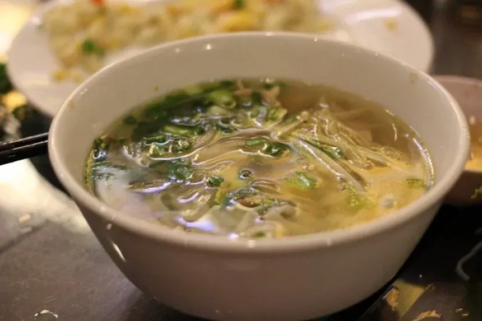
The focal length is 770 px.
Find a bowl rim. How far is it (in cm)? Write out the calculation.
Position in the image: (260, 243)
Edge pixels: (58, 176), (462, 170)
Span in the image = √((462 − 58)² + (176 − 170)²) = 404 px
Physical span ≈ 14.9 cm
Depth = focal length × physical span / span in the image = 770 × 14.9 / 404 = 28.4 cm
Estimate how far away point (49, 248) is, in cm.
39.0
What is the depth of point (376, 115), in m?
0.398
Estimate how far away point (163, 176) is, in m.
0.361
